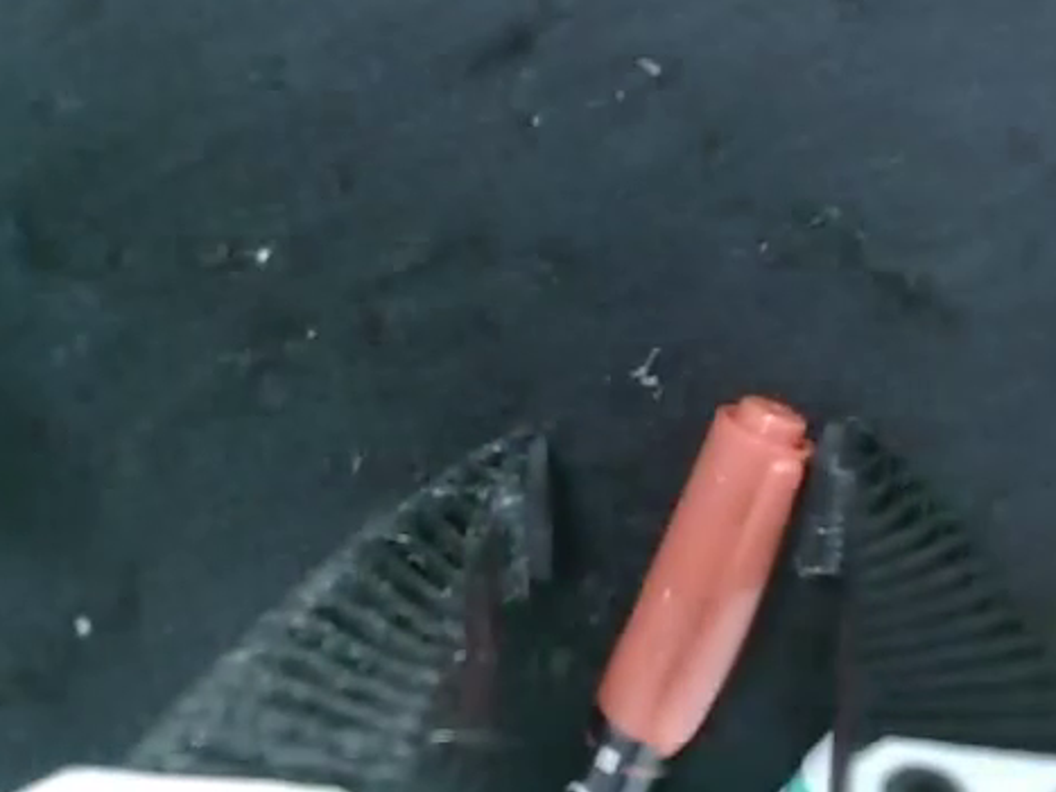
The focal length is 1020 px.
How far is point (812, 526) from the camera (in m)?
0.119
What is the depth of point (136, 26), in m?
0.111
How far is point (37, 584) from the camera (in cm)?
13.0
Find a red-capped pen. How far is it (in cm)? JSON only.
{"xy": [704, 573], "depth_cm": 12.2}
